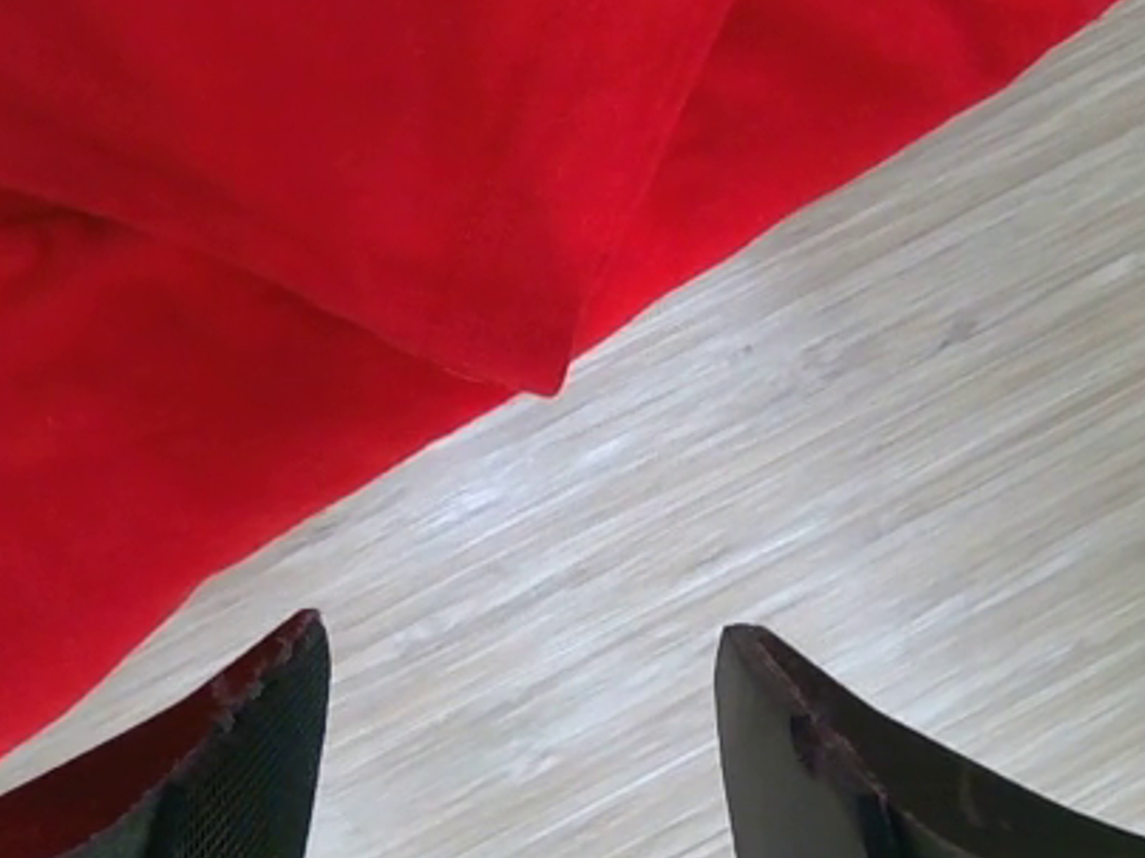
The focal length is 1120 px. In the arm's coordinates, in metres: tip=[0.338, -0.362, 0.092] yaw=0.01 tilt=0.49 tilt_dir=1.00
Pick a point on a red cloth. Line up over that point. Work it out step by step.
Red cloth: pixel (128, 176)
Spot straight below the gripper: (441, 464)
Error right in the picture: about -0.044 m
Error up in the picture: about 0.053 m
Picture right, in the arm's axes = (cos(yaw), sin(yaw)) = (cos(0.01), sin(0.01)) = (1.000, 0.010)
Picture up, in the arm's axes = (-sin(yaw), cos(yaw)) = (-0.010, 1.000)
Move = error right * picture right + error up * picture up = -0.044 * (1.000, 0.010) + 0.053 * (-0.010, 1.000) = (-0.045, 0.053) m
Goal = tip + move = (0.338, -0.362) + (-0.045, 0.053) = (0.293, -0.309) m
Distance to move = sqrt((-0.045)^2 + 0.053^2) = 0.070 m
Lined up to begin with (within 0.02 m)? 0.070 >= 0.02, so no
